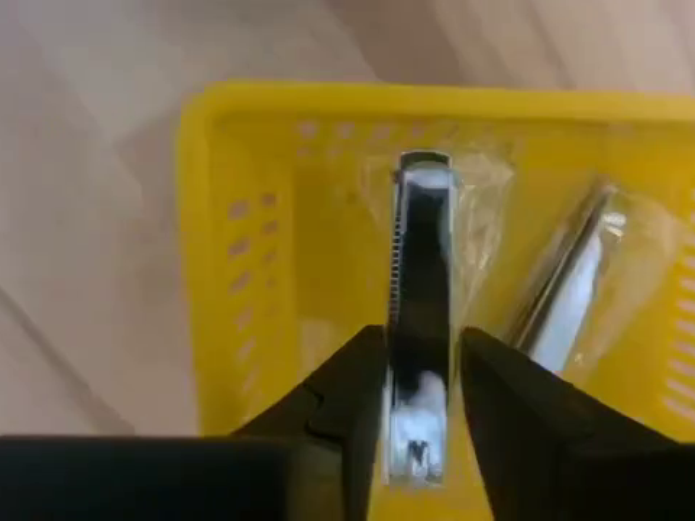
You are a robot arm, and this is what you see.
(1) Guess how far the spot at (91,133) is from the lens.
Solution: 12.7 cm from the camera.
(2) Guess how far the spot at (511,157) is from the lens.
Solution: 12.8 cm from the camera.
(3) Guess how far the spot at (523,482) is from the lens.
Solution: 6.8 cm from the camera.
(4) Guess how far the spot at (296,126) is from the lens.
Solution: 9.5 cm from the camera.
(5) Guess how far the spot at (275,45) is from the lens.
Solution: 12.6 cm from the camera.
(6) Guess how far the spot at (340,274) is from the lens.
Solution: 13.5 cm from the camera.
